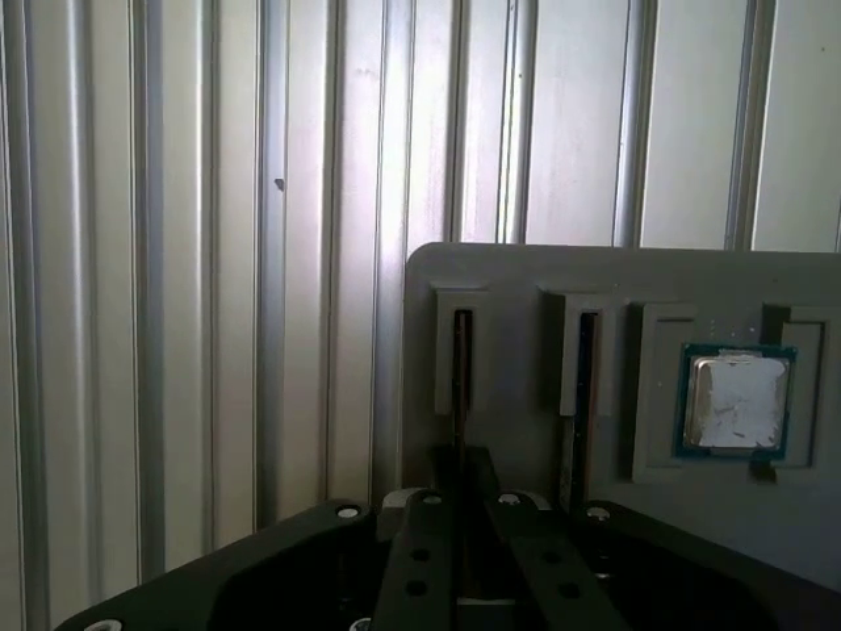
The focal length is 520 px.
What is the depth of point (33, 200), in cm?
16.7
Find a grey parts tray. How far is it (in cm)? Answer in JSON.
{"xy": [655, 301], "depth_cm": 16.4}
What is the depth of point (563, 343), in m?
0.147
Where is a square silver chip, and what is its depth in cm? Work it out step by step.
Position in the image: (737, 393)
Opposite edges: (688, 397), (786, 407)
Size in the image = sqrt((786 - 688)^2 + (407 - 397)^2) = 99 px
Physical size: about 3.2 cm
Depth = focal length * physical size / size in the image = 520 * 3.2 / 99 = 16.8 cm
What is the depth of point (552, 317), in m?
0.156
